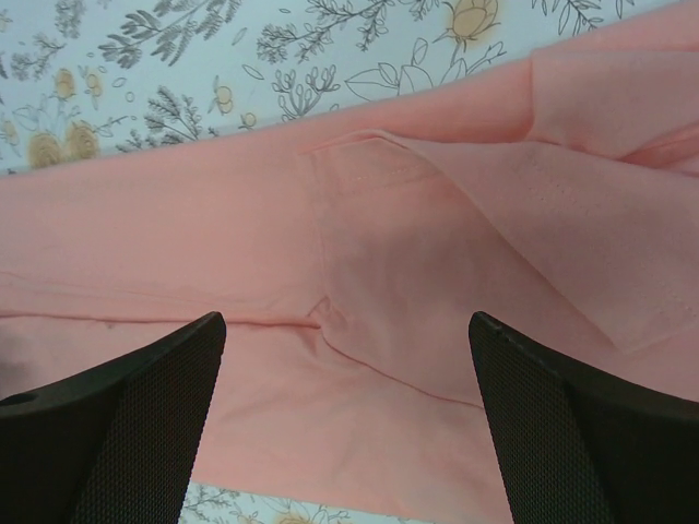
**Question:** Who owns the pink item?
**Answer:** Can't tell from the photo.

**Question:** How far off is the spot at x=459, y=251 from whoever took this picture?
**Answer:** 19.3 cm.

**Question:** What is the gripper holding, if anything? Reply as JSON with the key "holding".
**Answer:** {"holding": null}

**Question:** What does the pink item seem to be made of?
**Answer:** It seems to be made of soft fabric.

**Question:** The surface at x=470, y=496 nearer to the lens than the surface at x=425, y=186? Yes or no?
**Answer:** No.

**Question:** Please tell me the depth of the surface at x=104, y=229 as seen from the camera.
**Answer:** 28.7 cm.

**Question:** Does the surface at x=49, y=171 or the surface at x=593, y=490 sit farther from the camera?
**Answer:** The surface at x=49, y=171.

